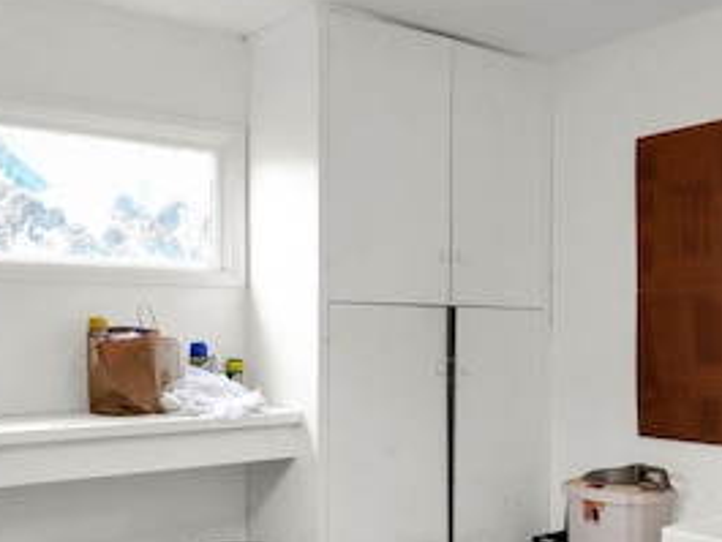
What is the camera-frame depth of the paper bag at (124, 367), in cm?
305.1
